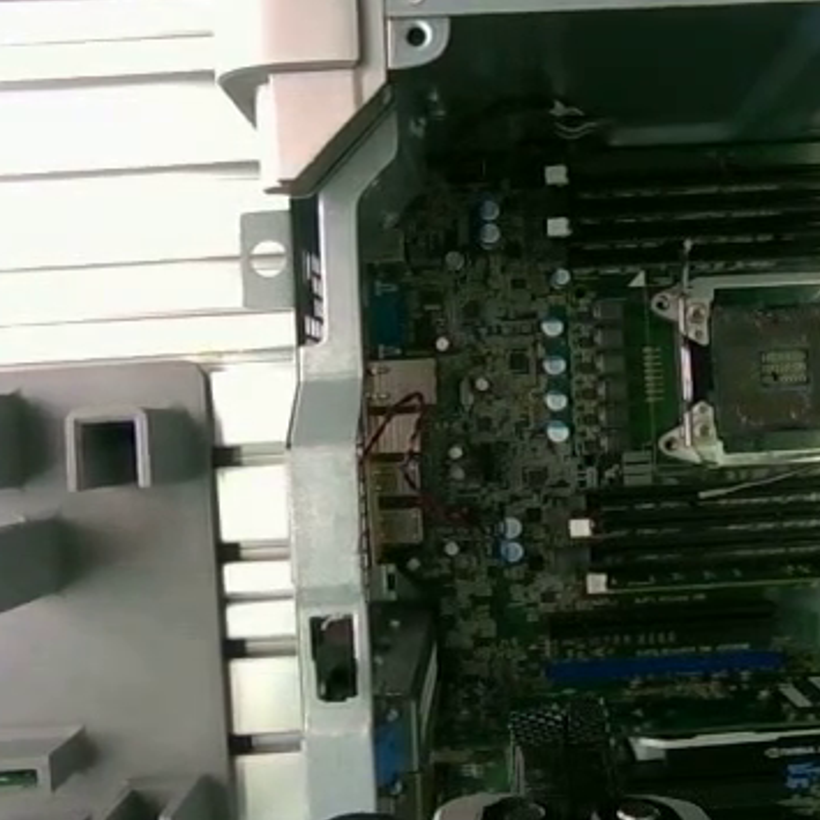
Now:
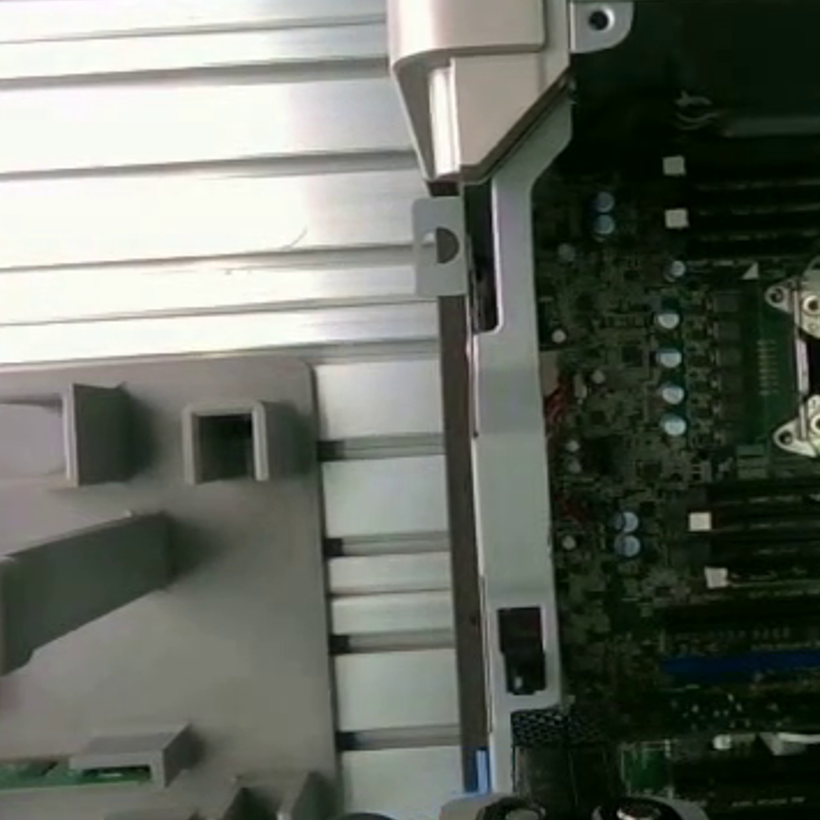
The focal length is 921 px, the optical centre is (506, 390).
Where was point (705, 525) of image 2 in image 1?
[585, 531]
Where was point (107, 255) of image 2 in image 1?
[3, 262]
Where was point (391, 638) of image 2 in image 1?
[287, 642]
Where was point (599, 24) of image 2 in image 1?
[416, 40]
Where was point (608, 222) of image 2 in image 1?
[493, 231]
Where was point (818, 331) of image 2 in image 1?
[703, 338]
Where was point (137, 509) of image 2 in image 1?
[30, 514]
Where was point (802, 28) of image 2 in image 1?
[637, 42]
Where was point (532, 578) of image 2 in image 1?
[343, 587]
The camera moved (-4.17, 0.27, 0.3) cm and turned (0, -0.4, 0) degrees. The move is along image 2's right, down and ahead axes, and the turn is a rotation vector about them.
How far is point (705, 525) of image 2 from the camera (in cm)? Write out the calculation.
Same point in image 1: (585, 531)
Lens distortion: small
Corrected for the turn = (585, 531) rotated by (0, 0.4, 0) degrees = (591, 531)
Shift in x = 591 - 705 = -114 px
Pixels from centre = 591 - 506 = 85 px
Depth = (focal length · move right - pixels from centre · move ahead) / shift = (921 · (-4.17) - 85 · 0.3) / (-114) = (-3840.57 - 25.5) / (-114) = -3866.07 / (-114) = 33.9 cm
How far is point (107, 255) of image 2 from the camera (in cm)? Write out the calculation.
Same point in image 1: (3, 262)
Lens distortion: small
Corrected for the turn = (3, 262) rotated by (0, 0.4, 0) degrees = (11, 262)
Shift in x = 11 - 107 = -96 px
Pixels from centre = 11 - 506 = -495 px
Depth = (focal length · move right - pixels from centre · move ahead) / shift = (921 · (-4.17) - (-495) · 0.3) / (-96) = (-3840.57 - (-148.5)) / (-96) = -3692.07 / (-96) = 38.5 cm
